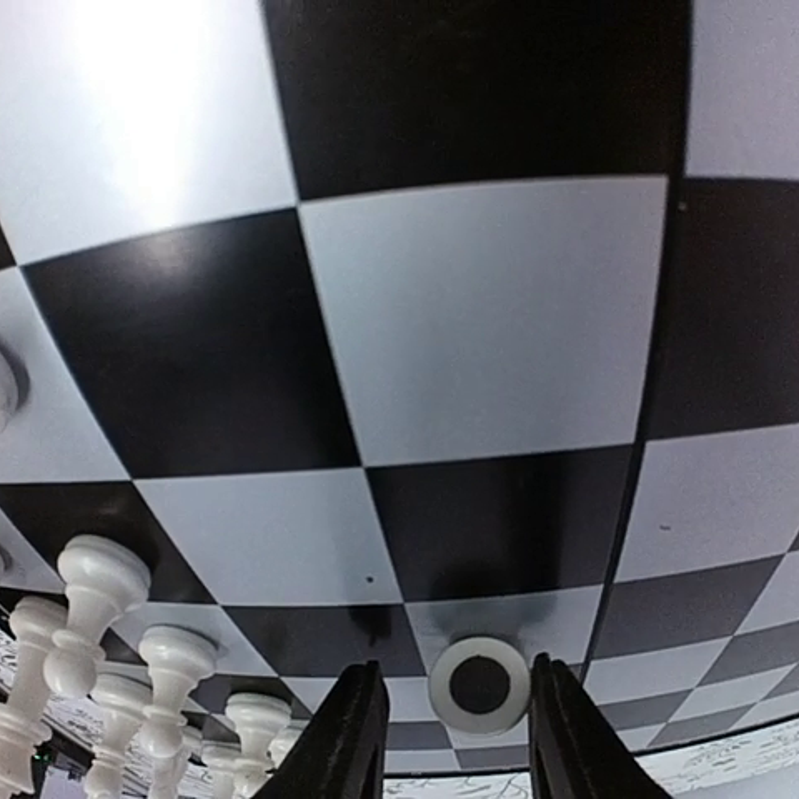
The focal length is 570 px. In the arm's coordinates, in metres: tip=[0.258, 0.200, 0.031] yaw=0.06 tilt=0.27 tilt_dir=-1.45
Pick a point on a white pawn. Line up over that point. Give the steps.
White pawn: pixel (105, 578)
Going straight down, the gripper lands at: (454, 686)
Error right in the picture: about -0.053 m
Error up in the picture: about 0.033 m
Picture right, in the arm's axes = (cos(yaw), sin(yaw)) = (cos(0.06), sin(0.06)) = (0.998, 0.060)
Picture up, in the arm's axes = (-sin(yaw), cos(yaw)) = (-0.060, 0.998)
Move = error right * picture right + error up * picture up = -0.053 * (0.998, 0.060) + 0.033 * (-0.060, 0.998) = (-0.055, 0.030) m
Target = tip + move = (0.258, 0.200) + (-0.055, 0.030) = (0.203, 0.230) m
Distance to move = sqrt((-0.055)^2 + 0.030^2) = 0.063 m
Lined up before moving (within 0.02 m)? 0.063 >= 0.02, so no
